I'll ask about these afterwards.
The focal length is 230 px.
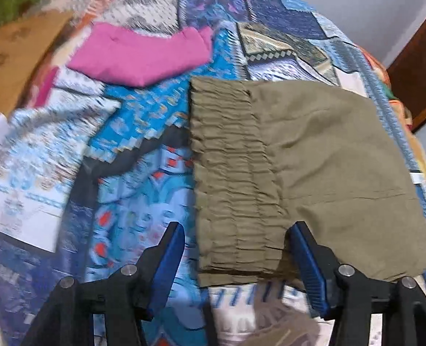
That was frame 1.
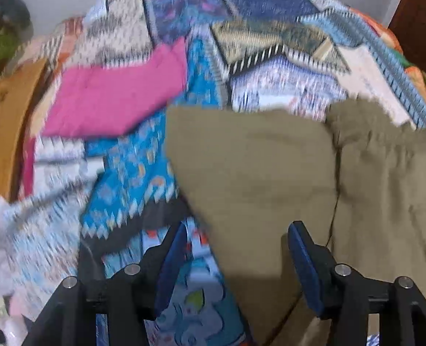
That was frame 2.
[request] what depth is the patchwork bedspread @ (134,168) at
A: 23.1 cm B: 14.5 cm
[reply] A
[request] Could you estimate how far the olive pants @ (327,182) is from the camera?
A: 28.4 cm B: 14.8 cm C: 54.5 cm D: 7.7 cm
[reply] B
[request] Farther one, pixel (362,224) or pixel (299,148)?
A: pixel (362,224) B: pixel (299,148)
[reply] B
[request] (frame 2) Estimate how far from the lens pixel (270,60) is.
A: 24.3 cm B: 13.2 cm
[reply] A
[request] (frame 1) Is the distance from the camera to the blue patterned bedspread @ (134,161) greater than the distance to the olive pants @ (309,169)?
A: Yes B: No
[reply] A
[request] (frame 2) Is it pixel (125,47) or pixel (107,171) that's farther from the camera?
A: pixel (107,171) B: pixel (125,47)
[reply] B
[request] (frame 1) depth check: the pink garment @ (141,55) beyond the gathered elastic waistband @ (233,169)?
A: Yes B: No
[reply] A
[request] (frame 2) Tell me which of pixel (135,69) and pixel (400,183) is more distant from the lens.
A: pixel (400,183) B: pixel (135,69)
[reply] B
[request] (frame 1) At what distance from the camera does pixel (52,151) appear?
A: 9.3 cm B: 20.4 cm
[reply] B
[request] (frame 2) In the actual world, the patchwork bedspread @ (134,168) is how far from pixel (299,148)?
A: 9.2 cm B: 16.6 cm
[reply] B
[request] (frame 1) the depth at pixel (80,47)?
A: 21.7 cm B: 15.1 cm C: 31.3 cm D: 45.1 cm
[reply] C
